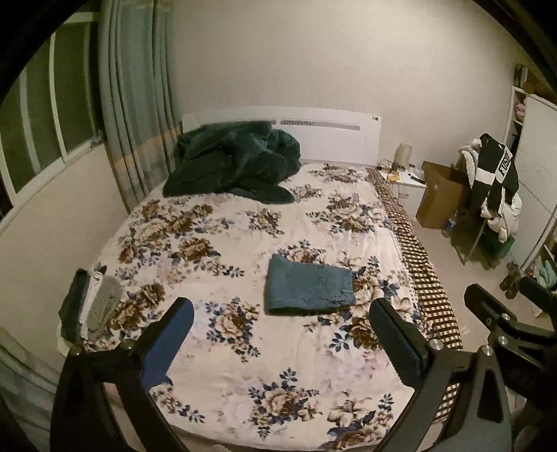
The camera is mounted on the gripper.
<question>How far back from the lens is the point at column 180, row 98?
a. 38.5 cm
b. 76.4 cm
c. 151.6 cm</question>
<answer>c.</answer>
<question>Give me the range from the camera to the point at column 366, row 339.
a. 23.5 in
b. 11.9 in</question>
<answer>a.</answer>
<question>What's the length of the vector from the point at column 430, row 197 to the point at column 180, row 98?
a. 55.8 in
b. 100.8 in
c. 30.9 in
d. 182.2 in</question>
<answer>b.</answer>
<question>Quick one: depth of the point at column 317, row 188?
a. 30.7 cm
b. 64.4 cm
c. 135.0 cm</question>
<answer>c.</answer>
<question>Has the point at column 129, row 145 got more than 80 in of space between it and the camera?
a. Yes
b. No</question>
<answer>b.</answer>
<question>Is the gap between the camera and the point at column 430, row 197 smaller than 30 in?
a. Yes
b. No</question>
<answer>b.</answer>
